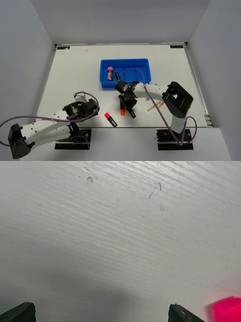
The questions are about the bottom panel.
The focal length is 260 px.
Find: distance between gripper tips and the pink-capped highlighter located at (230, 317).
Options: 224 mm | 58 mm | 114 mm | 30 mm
114 mm
